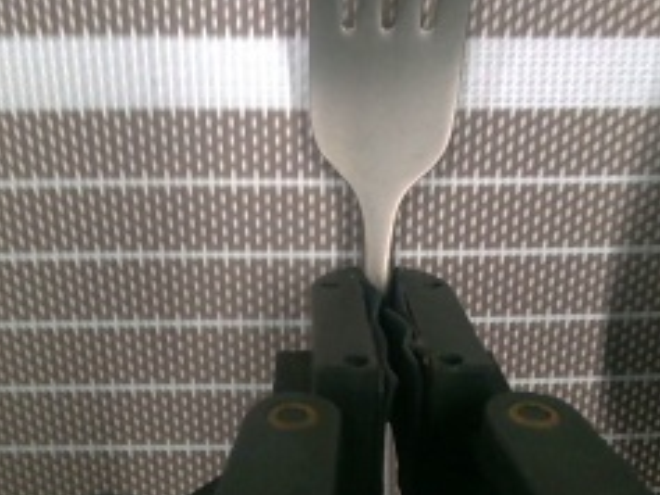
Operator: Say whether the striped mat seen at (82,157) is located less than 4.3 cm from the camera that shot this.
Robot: No
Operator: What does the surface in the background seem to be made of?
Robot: It seems to be made of a woven material.
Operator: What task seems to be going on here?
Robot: The gripper seems to be picking up or placing a fork on a striped mat.
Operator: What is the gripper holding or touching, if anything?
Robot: The handle of a fork
